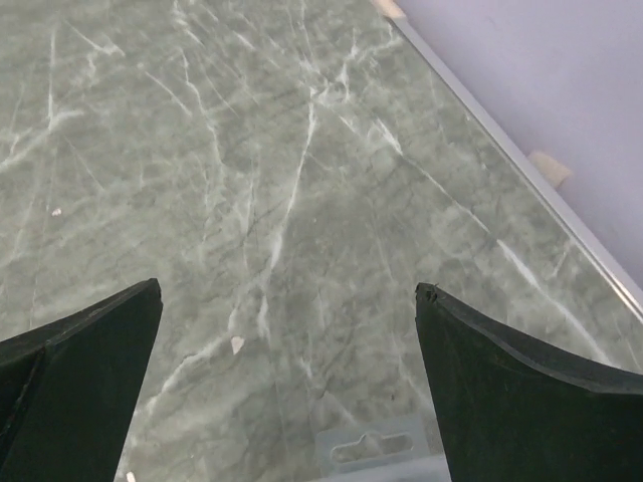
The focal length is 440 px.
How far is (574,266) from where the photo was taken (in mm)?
248

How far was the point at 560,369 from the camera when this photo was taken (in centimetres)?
7.9

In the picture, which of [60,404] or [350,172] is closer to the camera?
[60,404]

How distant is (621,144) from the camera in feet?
0.83

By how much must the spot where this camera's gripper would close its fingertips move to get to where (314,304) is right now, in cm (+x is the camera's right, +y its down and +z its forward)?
(0.9, 1.5, 7.9)

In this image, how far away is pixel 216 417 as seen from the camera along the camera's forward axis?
0.20 m

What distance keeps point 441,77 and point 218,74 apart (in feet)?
0.52

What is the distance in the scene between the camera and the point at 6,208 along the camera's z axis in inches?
9.63

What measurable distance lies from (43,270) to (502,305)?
247mm

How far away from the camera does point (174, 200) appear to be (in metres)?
0.25

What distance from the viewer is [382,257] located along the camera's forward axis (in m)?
0.24

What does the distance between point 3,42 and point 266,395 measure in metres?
0.32

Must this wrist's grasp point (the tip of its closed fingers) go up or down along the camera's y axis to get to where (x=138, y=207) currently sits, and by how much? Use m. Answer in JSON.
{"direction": "up", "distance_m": 0.038}

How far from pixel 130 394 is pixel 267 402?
0.09 meters

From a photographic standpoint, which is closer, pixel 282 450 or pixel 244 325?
pixel 282 450

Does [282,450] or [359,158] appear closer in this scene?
[282,450]

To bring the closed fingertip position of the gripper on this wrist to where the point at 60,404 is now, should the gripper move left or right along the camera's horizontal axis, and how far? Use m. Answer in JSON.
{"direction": "left", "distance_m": 0.042}

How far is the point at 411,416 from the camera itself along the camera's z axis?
0.20 m

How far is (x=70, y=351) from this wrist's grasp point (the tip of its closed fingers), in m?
0.07

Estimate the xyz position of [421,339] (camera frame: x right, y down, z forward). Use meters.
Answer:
(0.033, 0.032, 0.145)

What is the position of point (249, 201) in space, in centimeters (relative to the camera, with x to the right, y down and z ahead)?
(-4.3, -2.3, 25.6)

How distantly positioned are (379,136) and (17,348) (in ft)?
0.79

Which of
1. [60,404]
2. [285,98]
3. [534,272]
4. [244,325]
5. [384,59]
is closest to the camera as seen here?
[60,404]

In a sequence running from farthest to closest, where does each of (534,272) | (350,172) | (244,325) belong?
(350,172), (534,272), (244,325)

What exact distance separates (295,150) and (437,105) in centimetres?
10.5

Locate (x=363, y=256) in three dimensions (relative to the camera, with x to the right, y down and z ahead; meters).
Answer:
(0.023, 0.009, 0.243)

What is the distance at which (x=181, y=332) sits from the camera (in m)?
0.22
